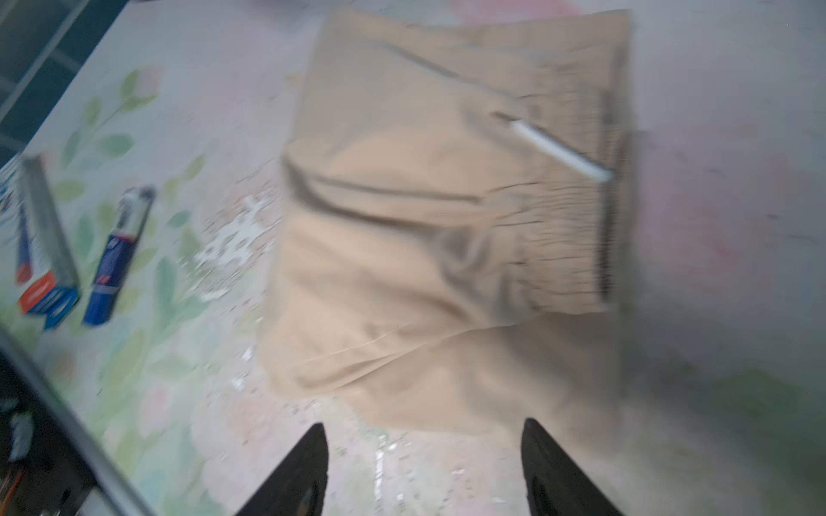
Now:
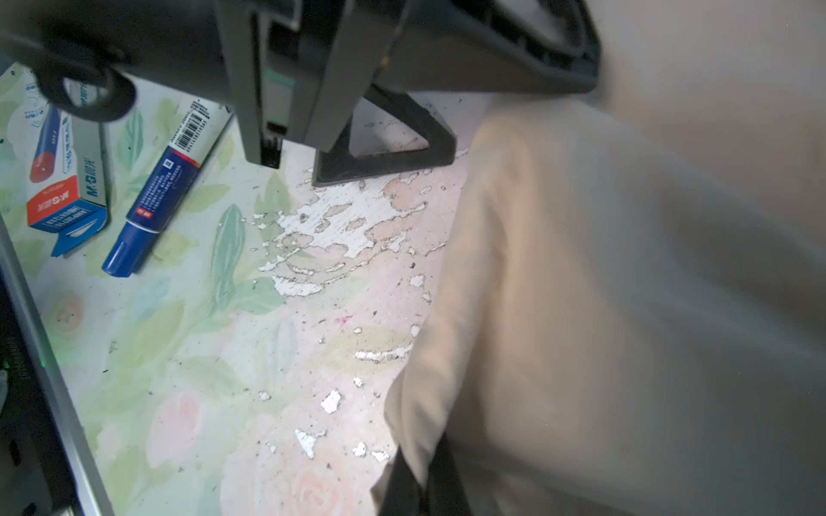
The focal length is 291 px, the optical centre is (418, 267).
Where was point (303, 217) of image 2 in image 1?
[210, 250]
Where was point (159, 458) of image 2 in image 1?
[148, 430]
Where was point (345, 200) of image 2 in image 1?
[233, 231]
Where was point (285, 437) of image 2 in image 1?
[225, 385]
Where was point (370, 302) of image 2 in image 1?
[259, 286]
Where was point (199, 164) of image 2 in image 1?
[134, 238]
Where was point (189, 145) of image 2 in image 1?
[125, 227]
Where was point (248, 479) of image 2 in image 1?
[206, 419]
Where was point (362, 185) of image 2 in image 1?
[241, 219]
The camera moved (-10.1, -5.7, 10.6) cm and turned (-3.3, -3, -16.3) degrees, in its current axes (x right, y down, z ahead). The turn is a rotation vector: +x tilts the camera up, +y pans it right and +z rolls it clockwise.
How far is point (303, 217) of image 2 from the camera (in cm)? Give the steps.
In image 1: (210, 250)
Lens distortion: small
Without the rotation = (210, 250) rotated by (3.3, 3, 16.3) degrees = (245, 180)
Disparity in x = 245 − 303 = -58 px
Pixels from centre = 245 − 418 = -173 px
Depth = (focal length × move right − pixels from centre × move ahead) / disparity = (291 × (-10.1) − (-173) × 10.6) / (-58) = (-2939.1 − (-1833.8)) / (-58) = -1105.3 / (-58) = 19.1 cm
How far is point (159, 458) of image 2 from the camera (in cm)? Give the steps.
In image 1: (148, 430)
Lens distortion: small, but non-square pixels can throw off triangulation
Estimated depth ≈ 17.4 cm
